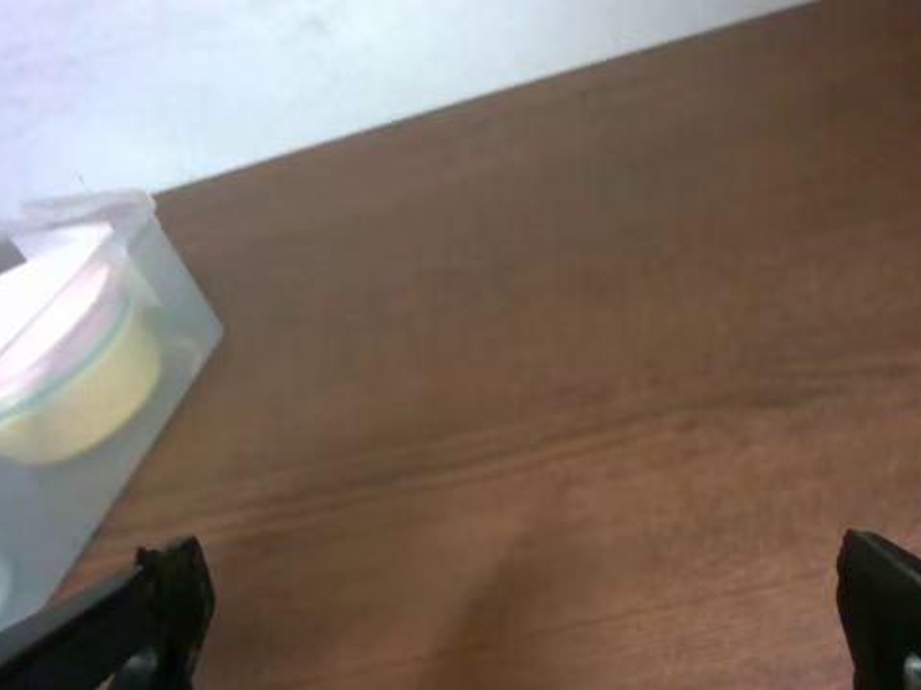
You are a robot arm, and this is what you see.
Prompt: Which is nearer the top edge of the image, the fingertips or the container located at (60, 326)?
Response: the container located at (60, 326)

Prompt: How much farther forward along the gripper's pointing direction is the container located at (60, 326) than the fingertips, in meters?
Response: 0.182 m

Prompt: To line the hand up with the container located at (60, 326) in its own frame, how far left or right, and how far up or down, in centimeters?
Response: 20.3 cm to the left, then 3.7 cm down

